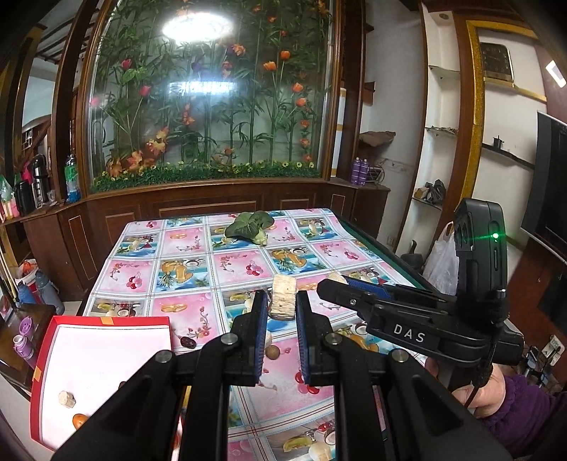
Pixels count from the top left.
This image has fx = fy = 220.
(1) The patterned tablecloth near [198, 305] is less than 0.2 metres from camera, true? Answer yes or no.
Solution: no
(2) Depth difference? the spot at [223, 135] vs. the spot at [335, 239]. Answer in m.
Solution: 0.60
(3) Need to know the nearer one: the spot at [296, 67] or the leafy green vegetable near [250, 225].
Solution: leafy green vegetable near [250, 225]
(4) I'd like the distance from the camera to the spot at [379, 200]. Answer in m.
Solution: 1.71
